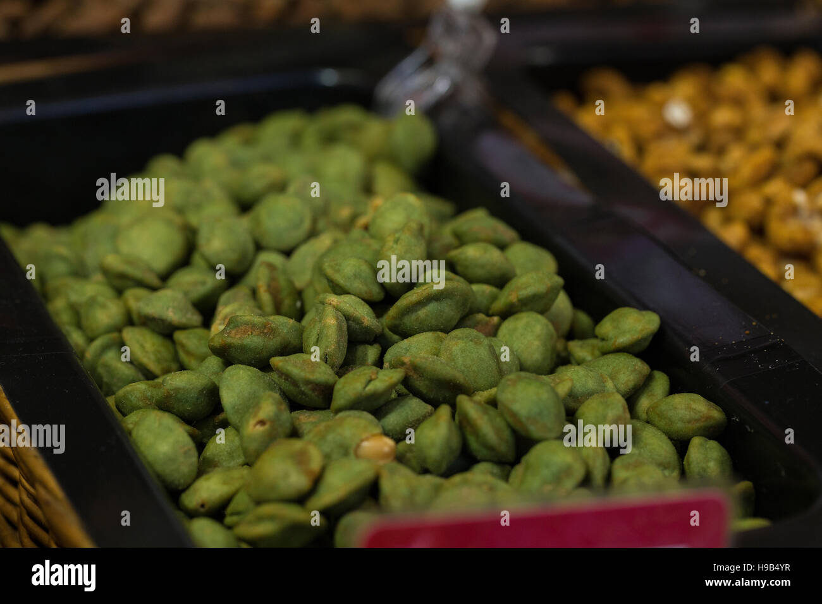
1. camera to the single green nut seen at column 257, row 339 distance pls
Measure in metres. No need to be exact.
0.31 m
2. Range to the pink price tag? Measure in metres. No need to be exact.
0.25 m
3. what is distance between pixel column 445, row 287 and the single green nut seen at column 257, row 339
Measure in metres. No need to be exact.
0.05 m
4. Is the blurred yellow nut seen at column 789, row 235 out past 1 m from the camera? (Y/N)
N
